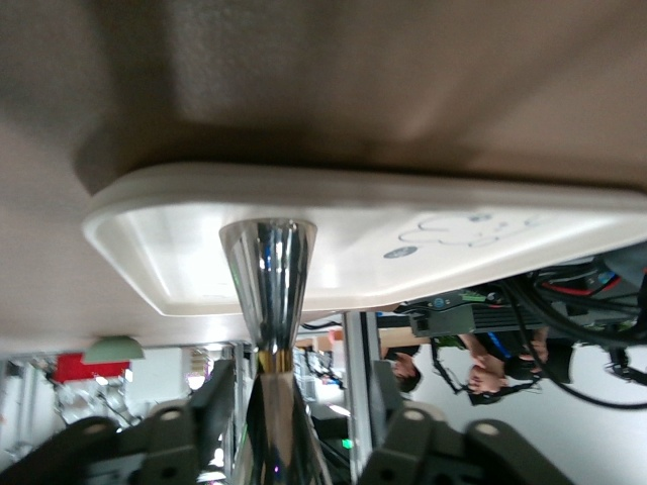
Question: From the spot at x=279, y=372, how far is the cream tray at pixel x=506, y=243 in inches? Answer in a sentence.
Answer: Measured point to point, the spot at x=279, y=372 and the cream tray at pixel x=506, y=243 are 5.8 inches apart.

Question: Checking: how far is the jigger at pixel x=265, y=273 from my camera right now in inches? Answer in a sentence.
Answer: Seen from the camera, the jigger at pixel x=265, y=273 lies at a depth of 5.8 inches.

Question: What's the depth of the cream tray at pixel x=506, y=243 in this frame in inches? Answer in a sentence.
Answer: The cream tray at pixel x=506, y=243 has a depth from the camera of 8.6 inches.

Question: I'd like to know the distance between the jigger at pixel x=265, y=273 and the spot at x=351, y=64. [inches] Answer in a sentence.
Answer: From the jigger at pixel x=265, y=273 to the spot at x=351, y=64 it is 3.6 inches.

Question: Which is the more faraway one, the spot at x=461, y=196 or the spot at x=279, y=372? Answer in a sentence.
Answer: Between the spot at x=461, y=196 and the spot at x=279, y=372, the more distant from the lens is the spot at x=279, y=372.

